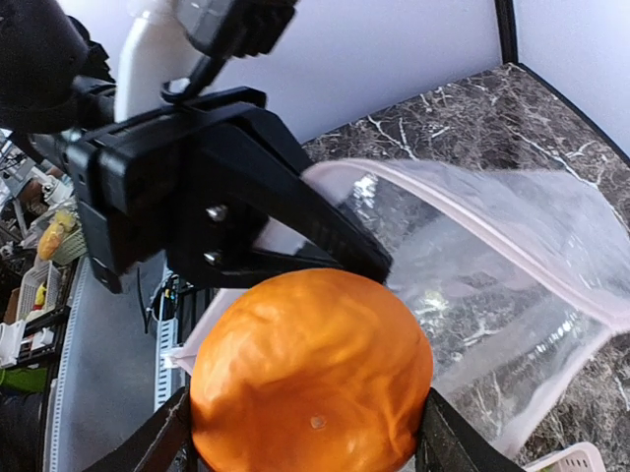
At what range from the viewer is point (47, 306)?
99.9 cm

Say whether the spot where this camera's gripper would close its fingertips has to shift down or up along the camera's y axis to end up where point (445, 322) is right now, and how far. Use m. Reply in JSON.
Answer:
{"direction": "down", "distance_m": 0.048}

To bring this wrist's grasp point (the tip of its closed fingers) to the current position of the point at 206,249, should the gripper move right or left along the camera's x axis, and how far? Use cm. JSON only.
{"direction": "left", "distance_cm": 3.7}

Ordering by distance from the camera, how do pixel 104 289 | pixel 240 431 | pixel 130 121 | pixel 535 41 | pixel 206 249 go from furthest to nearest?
pixel 104 289 → pixel 535 41 → pixel 206 249 → pixel 130 121 → pixel 240 431

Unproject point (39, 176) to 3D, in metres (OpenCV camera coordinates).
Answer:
(-1.059, -0.239, 1.039)

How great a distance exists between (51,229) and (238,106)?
93.1cm

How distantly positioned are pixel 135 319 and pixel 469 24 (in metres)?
0.91

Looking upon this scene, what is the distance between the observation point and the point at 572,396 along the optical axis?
25.2 cm

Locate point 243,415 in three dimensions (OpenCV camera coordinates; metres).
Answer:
(-0.016, 0.045, 0.075)

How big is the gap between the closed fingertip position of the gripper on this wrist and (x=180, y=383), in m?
0.46

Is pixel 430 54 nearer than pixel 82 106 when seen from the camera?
No

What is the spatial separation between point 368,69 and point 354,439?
2.205ft

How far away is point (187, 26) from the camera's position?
8.4 centimetres

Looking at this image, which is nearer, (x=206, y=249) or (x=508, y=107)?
(x=206, y=249)

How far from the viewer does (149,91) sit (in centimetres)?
10.4

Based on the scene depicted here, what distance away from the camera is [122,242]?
0.333ft

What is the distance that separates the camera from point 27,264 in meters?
2.29

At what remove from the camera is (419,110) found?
588 millimetres

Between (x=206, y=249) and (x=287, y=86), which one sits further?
(x=287, y=86)

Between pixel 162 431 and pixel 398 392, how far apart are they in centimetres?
5.8

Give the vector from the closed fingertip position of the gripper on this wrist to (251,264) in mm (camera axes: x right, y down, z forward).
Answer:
(-21, -41, 34)

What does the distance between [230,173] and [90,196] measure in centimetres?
4.6

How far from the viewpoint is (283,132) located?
0.12 meters

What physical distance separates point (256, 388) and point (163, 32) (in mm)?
111

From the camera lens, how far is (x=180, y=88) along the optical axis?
11.4cm

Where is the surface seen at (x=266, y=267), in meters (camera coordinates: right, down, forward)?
(-0.015, 0.012, 0.126)

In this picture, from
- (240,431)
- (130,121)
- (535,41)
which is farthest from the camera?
(535,41)
